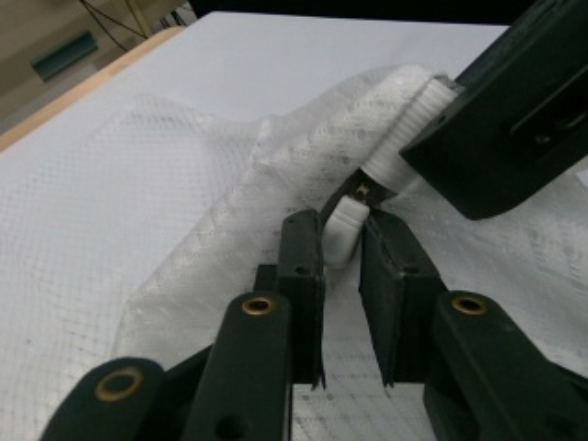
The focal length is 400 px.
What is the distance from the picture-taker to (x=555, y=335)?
4.90 inches

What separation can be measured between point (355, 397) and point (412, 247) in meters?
0.071

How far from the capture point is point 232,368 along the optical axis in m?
0.055

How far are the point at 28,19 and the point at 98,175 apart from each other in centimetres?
120.1

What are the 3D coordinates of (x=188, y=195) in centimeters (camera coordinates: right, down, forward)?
(-6.0, -1.4, 22.7)

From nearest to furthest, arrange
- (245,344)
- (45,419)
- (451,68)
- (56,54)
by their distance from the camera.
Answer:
(245,344), (45,419), (451,68), (56,54)

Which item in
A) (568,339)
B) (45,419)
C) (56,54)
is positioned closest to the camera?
(568,339)

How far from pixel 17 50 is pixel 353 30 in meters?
1.235

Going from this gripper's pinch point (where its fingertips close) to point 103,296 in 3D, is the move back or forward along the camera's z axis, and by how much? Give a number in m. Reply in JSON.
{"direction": "forward", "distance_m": 0.080}

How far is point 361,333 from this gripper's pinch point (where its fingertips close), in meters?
0.044

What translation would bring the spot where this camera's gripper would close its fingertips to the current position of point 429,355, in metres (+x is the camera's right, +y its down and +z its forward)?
(0.014, 0.017, -0.041)

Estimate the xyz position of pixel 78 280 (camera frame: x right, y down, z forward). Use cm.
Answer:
(-11.1, 3.1, 20.6)

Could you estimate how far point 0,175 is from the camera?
1.009ft

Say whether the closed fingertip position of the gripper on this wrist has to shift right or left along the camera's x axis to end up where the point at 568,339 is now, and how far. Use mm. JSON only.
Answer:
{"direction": "right", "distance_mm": 75}

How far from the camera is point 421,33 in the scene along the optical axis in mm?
275

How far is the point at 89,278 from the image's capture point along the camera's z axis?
20.5 cm

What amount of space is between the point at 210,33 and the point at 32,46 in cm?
108.3

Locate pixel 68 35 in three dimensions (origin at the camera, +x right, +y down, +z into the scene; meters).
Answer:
(-0.688, -0.565, 1.218)

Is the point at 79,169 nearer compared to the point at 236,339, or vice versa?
the point at 236,339

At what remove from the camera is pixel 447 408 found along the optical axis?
0.206 ft

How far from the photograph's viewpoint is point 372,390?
0.130m

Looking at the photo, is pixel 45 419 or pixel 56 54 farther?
pixel 56 54

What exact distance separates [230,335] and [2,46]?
1.422 m

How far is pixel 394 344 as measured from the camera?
7.3cm

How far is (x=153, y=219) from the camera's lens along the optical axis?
0.725 feet

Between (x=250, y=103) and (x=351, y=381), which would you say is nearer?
(x=351, y=381)

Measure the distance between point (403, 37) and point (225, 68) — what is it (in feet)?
0.464
